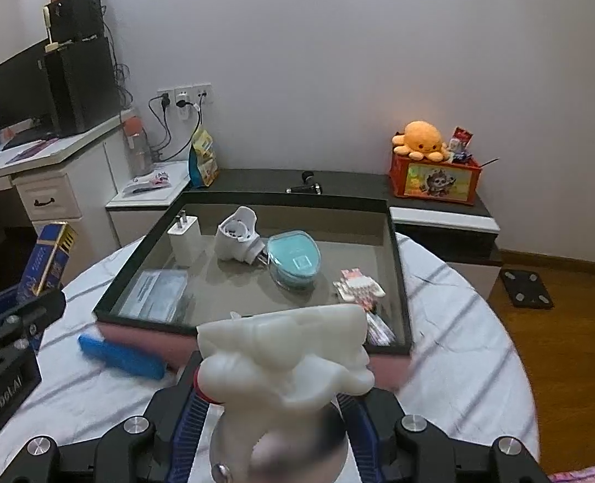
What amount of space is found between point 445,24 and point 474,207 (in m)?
0.727

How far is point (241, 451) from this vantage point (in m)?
0.074

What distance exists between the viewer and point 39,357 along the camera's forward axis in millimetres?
275

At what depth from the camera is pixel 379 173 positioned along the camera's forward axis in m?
1.408

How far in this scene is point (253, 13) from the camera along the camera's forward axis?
1.079m

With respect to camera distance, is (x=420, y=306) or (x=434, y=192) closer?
(x=420, y=306)

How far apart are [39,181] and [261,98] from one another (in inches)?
35.85

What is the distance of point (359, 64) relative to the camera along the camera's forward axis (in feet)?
3.820

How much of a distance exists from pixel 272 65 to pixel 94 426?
4.262 feet

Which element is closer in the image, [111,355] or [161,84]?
[111,355]

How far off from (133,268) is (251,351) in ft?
1.000

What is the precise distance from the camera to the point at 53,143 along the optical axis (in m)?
1.017

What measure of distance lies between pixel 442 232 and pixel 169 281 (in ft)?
3.481

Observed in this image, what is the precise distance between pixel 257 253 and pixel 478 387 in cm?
27.7

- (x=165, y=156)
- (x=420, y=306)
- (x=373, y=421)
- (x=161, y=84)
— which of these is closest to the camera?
(x=373, y=421)

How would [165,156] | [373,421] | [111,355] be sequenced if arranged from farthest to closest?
1. [165,156]
2. [111,355]
3. [373,421]

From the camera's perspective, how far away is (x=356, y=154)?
1.374 meters

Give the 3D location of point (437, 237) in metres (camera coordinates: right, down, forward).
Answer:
(0.506, -0.022, 1.156)

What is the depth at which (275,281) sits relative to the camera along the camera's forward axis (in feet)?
1.235

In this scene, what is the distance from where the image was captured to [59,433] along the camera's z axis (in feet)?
0.685

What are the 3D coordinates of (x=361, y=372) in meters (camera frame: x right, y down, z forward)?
(0.018, 0.036, 0.089)

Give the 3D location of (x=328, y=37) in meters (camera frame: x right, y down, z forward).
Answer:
(0.130, -0.778, 1.115)

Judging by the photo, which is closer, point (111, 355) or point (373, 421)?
point (373, 421)
